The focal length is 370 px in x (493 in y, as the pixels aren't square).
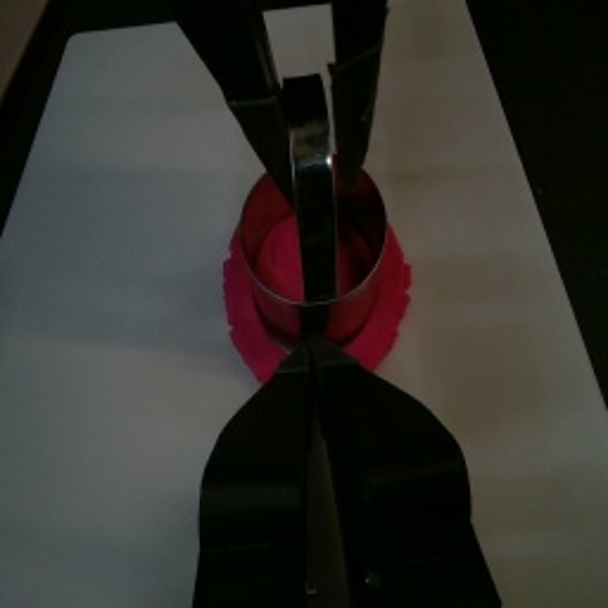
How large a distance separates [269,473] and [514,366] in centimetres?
12.0

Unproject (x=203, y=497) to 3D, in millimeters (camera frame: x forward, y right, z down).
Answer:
(70, -19, 27)

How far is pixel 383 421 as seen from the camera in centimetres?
8.6

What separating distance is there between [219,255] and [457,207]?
0.117m

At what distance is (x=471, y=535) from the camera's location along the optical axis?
0.231ft

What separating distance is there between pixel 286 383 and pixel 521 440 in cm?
9.4

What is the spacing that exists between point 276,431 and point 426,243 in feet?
0.385

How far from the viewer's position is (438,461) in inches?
2.87

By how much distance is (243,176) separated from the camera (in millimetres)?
197

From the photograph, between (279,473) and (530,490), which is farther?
(530,490)

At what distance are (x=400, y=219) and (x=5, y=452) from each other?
0.617 ft

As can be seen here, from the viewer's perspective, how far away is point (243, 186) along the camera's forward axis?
0.194 m

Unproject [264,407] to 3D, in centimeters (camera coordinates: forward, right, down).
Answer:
(9.6, -1.0, 2.0)

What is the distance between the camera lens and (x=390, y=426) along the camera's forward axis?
8.3 centimetres

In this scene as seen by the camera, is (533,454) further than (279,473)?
Yes

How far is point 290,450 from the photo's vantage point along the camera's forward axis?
78mm

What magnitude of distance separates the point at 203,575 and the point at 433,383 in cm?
10.8

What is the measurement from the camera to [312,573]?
0.119 metres

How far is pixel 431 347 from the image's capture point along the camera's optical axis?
0.154 metres

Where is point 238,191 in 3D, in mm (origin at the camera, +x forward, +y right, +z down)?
(194, -34, -45)
